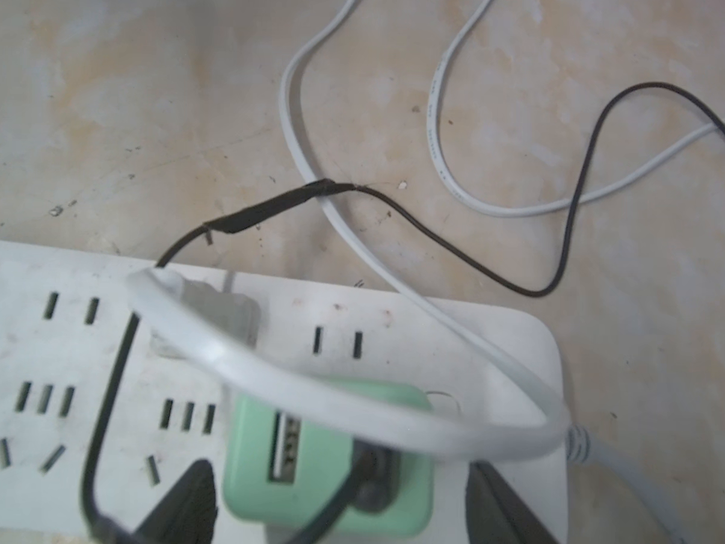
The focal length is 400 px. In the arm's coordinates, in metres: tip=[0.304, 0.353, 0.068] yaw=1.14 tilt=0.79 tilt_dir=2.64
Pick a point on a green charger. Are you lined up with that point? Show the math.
Green charger: pixel (260, 491)
Spot straight below the gripper: (344, 457)
Error right in the image ~ -0.016 m
Error up in the image ~ -0.001 m
Image right, in the arm's axes = (cos(yaw), sin(yaw)) = (cos(1.14), sin(1.14)) = (0.418, 0.909)
Image up, in the arm's axes = (-sin(yaw), cos(yaw)) = (-0.909, 0.418)
Move = error right * image right + error up * image up = -0.016 * (0.418, 0.909) + (-0.001) * (-0.909, 0.418) = (-0.006, -0.015) m
Goal = tip + move = (0.304, 0.353) + (-0.006, -0.015) = (0.298, 0.338) m
Length of the move = sqrt((-0.006)**2 + (-0.015)**2) = 0.016 m
Lined up (within 0.02 m)? 0.016 < 0.02, so yes
